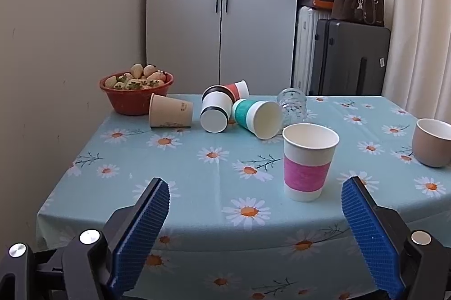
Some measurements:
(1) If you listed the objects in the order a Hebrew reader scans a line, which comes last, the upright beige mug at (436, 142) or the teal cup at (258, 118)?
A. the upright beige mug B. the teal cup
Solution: B
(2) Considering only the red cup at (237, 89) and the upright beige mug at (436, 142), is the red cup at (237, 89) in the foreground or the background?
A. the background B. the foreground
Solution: A
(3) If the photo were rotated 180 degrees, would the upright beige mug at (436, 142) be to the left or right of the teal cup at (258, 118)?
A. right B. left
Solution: B
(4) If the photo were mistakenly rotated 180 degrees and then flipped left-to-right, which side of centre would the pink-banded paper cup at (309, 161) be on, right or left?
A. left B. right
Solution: B
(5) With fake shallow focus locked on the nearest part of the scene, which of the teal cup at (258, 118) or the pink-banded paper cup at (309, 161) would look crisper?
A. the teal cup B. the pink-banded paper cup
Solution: B
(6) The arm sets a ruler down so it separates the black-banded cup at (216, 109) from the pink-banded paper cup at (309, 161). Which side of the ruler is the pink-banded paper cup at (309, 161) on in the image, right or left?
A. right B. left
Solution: A
